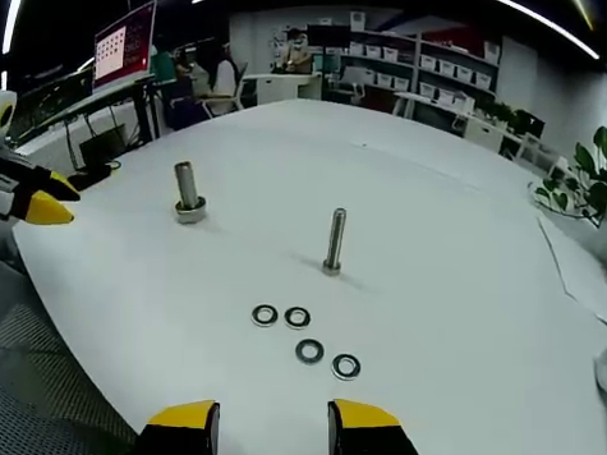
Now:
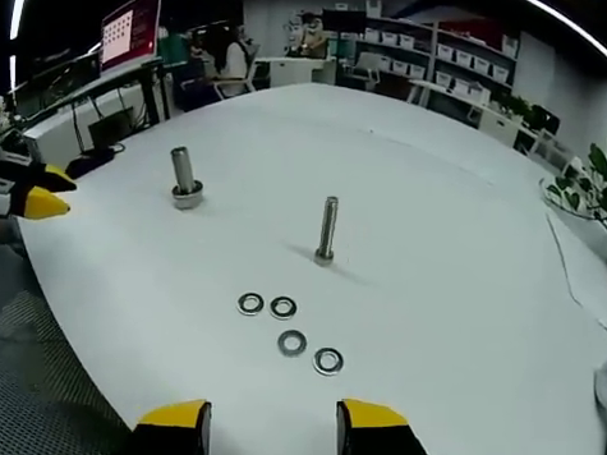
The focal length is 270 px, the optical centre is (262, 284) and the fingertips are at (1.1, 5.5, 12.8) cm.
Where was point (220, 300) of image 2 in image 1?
[229, 313]
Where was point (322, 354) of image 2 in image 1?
[340, 360]
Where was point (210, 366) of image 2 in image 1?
[225, 376]
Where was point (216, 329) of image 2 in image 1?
[230, 340]
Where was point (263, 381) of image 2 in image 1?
[282, 389]
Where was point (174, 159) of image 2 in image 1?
[178, 173]
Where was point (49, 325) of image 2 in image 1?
[50, 336]
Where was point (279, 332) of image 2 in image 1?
[296, 342]
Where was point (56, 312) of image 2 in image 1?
[58, 322]
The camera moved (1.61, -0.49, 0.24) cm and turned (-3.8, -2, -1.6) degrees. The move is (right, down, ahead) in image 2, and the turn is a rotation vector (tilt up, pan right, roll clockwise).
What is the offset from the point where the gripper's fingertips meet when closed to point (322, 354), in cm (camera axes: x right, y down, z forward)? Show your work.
Same point in image 1: (340, 360)
Lens distortion: small
With the camera's turn undone = (340, 360) rotated by (3.8, 2, 1.6) degrees = (347, 344)
Parallax in x = 347 − 322 = 25 px
Pixels from centre = 347 − 262 = 85 px
Depth = (focal length × move right − pixels from centre × move ahead) / parallax = (270 × 1.61 − 85 × 0.24) / 25 = (434.7 − 20.4) / 25 = 414.3 / 25 = 16.6 cm
Right of the camera ≈ 3.9 cm
Down from the camera ≈ 4.5 cm
From the fingertips = (right, down, depth) − fingertips = (3.9, 4.5, 16.6) − (1.1, 5.5, 12.8) = (2.8, -1.0, 3.8) cm
Would closing now pinch that exact spot? no
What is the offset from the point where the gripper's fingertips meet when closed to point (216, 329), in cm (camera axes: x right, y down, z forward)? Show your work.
Same point in image 1: (230, 340)
Lens distortion: small
With the camera's turn undone = (230, 340) rotated by (3.8, 2, 1.6) degrees = (239, 321)
Parallax in x = 239 − 216 = 23 px
Pixels from centre = 239 − 262 = -23 px
Depth = (focal length × move right − pixels from centre × move ahead) / parallax = (270 × 1.61 − (-23) × 0.24) / 23 = (434.7 − (-5.52)) / 23 = 440.22 / 23 = 19.1 cm
Right of the camera = (x − centre x) × depth / focal length = (216 − 262) × 19.1 / 270 = -3.3 cm
Down from the camera = (y − centre y) × depth / focal length = (329 − 284) × 19.1 / 270 = 3.2 cm
From the fingertips = (right, down, depth) − fingertips = (-3.3, 3.2, 19.1) − (1.1, 5.5, 12.8) = (-4.4, -2.3, 6.3) cm
Would closing now pinch that exact spot? no
